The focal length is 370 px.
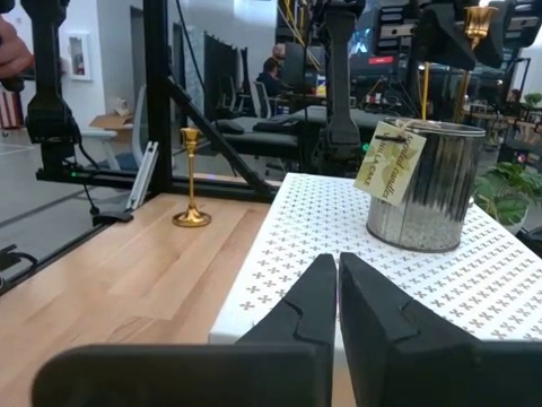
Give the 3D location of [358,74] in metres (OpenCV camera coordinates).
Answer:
(0.294, -0.431, 1.196)

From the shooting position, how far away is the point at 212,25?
497.0 cm

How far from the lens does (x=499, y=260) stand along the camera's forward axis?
0.246 metres

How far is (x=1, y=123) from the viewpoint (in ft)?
16.273

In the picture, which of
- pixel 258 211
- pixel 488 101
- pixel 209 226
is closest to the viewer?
pixel 209 226

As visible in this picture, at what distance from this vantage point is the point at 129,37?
16.409ft

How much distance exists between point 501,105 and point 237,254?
14.910 feet

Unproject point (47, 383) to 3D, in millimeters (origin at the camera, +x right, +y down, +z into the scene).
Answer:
(-22, 18, 37)

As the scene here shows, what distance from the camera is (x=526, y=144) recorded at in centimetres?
383.6

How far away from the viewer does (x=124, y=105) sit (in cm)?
515.5

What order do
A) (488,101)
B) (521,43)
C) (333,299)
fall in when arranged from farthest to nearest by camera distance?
(488,101), (521,43), (333,299)

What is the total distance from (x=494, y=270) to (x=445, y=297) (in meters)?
0.059

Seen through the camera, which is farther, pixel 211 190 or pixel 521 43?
pixel 211 190

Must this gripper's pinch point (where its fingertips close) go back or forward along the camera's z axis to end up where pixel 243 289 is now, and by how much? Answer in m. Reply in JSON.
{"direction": "forward", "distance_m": 0.097}

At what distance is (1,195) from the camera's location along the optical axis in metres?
3.160

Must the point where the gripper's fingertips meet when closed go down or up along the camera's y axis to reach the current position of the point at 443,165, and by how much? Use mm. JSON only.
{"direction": "up", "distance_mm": 45}

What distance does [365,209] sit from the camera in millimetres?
355

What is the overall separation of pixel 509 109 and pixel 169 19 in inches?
175.91

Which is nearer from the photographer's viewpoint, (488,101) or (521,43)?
(521,43)

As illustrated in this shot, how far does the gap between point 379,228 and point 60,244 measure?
0.496 meters

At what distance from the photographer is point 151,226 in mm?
640

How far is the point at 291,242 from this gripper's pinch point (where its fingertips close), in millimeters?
164

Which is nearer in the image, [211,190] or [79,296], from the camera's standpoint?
[79,296]

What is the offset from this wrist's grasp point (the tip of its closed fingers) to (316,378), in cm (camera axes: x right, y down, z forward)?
(-1.6, -0.3, -7.3)

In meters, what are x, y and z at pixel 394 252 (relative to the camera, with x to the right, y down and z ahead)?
(0.090, 0.036, 0.257)

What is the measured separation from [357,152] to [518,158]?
4.237 m

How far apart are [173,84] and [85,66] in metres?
4.835
